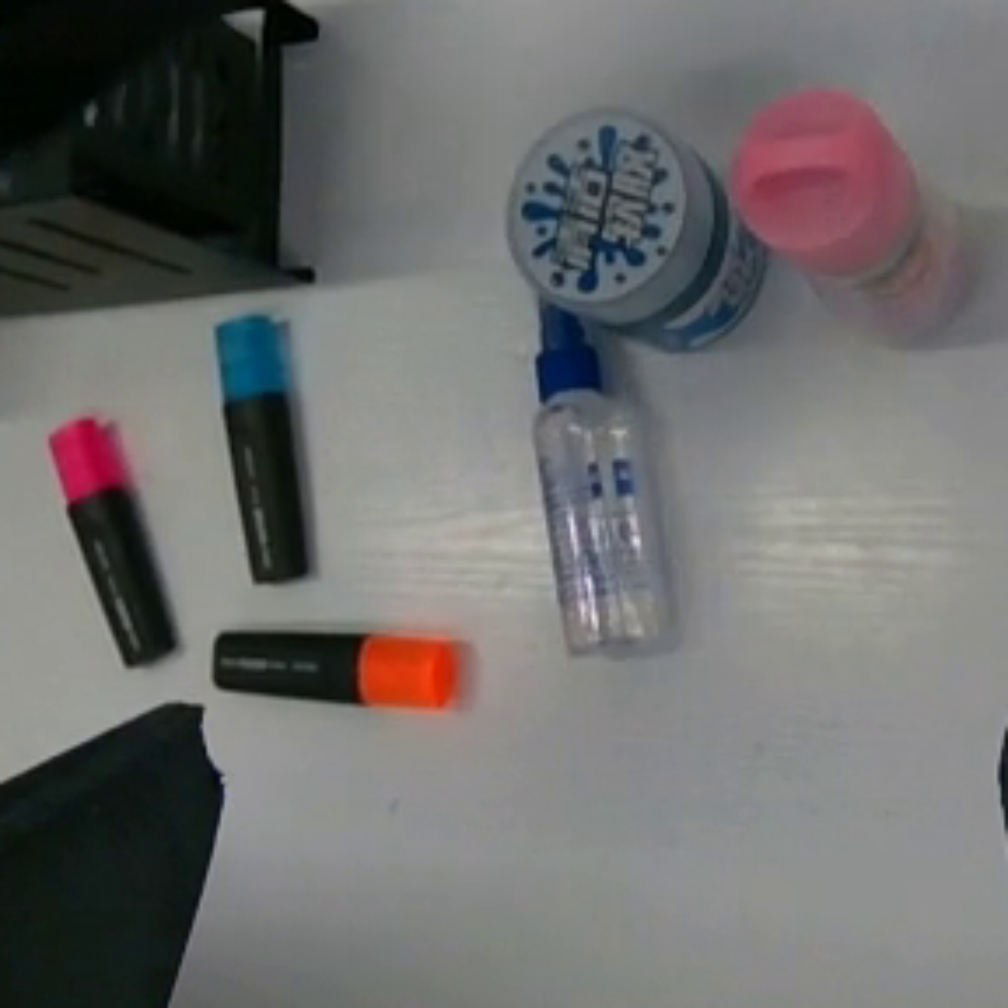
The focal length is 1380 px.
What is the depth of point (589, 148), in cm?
42.3
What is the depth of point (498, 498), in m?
0.509
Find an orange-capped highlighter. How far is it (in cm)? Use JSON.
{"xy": [372, 670], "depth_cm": 50.6}
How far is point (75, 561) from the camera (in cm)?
58.3
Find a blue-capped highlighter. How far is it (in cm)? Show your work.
Position in the image: (257, 383)
Edge pixels: (247, 316), (278, 584)
Apparent size = √((278 - 247)² + (584 - 316)²) = 270 px
True size ≈ 10.5 cm
Depth = focal length × true size / apparent size = 1380 × 10.5 / 270 = 53.7 cm
